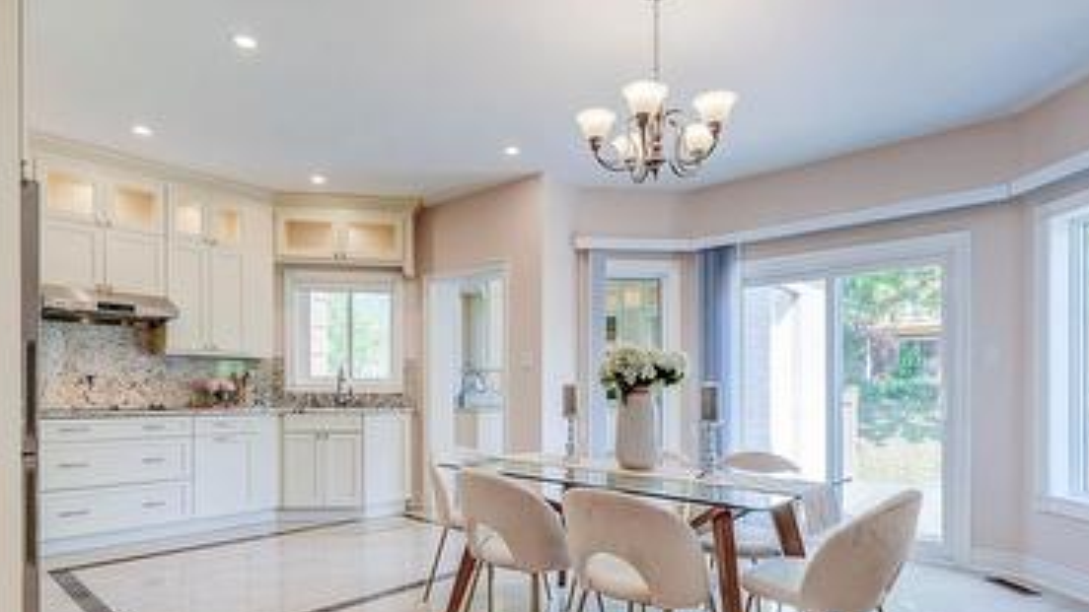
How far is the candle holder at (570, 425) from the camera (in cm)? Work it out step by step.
Endpoints: (569, 382), (569, 458)
Physical span ≈ 36.4 cm
Span in the image = 458 − 382 = 76 px
Focal length ≈ 680 px
Distance = focal length × physical span / span in the image = 680 × 36.4 / 76 = 325.7 cm
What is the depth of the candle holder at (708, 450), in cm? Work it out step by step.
Endpoints: (709, 421), (709, 473)
Physical span ≈ 22.3 cm
Span in the image = 473 − 421 = 52 px
Distance = focal length × physical span / span in the image = 680 × 22.3 / 52 = 291.6 cm
